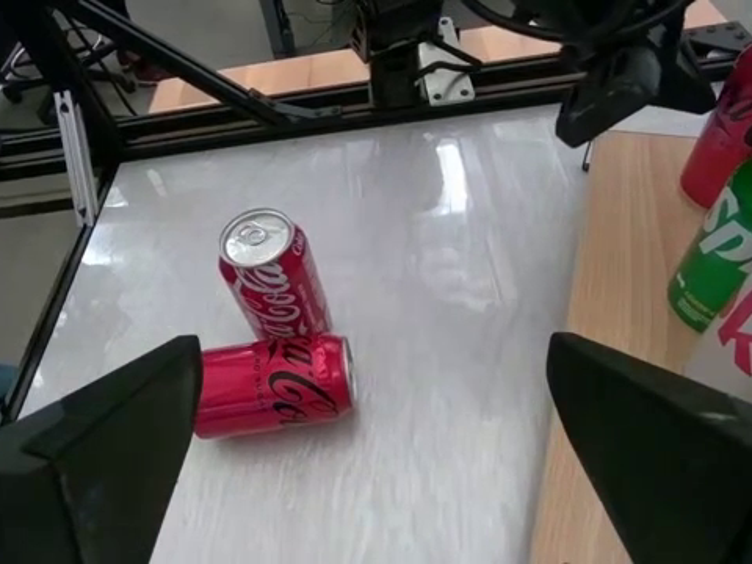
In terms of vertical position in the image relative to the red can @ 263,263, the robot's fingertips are further down.
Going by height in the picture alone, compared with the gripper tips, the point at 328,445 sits lower.
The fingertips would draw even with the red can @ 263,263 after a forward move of 217 mm.
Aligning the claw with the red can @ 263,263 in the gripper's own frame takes 51 mm to the left and 49 mm down.
